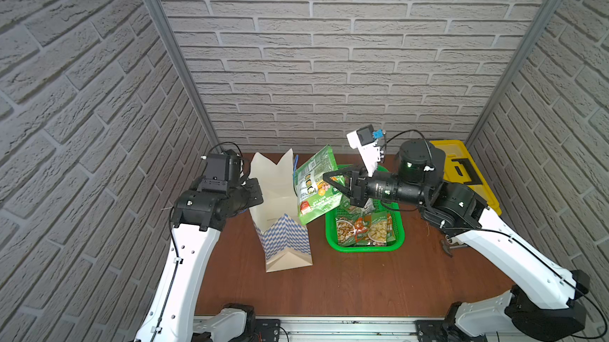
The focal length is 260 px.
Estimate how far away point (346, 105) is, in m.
1.070
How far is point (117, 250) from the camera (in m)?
0.664
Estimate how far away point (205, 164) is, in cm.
114.6
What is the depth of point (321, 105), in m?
1.065
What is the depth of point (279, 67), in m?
0.944
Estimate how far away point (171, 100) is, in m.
0.884
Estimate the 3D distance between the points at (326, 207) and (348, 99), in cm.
65.2
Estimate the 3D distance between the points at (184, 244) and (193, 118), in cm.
78.6
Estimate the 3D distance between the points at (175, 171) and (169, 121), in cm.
17.5
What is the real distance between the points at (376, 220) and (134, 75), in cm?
88.2
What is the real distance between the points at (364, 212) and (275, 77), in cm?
61.9
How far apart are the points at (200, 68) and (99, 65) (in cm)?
38.1
